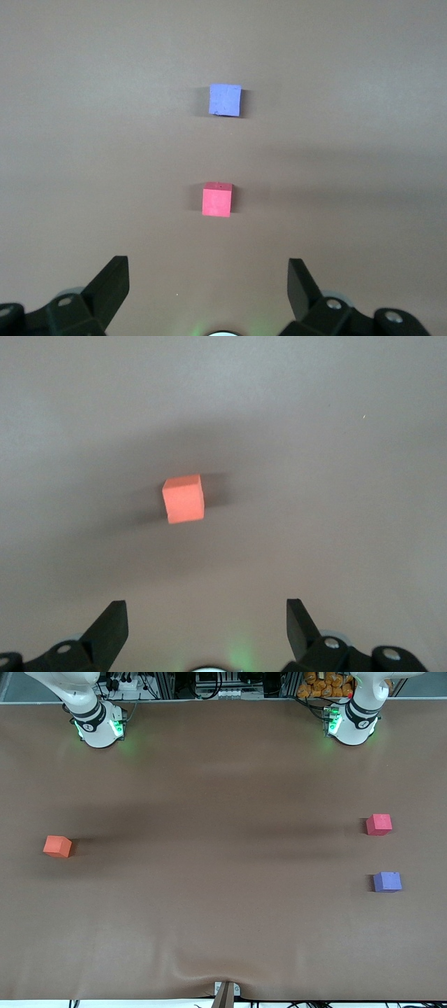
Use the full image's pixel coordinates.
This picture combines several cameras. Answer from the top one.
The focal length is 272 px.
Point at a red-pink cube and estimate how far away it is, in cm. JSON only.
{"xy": [218, 200], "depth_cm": 57.7}
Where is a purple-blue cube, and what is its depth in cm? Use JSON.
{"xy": [224, 100], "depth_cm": 53.4}
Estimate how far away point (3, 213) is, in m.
0.667
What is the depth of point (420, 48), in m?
0.552
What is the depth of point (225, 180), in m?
0.626
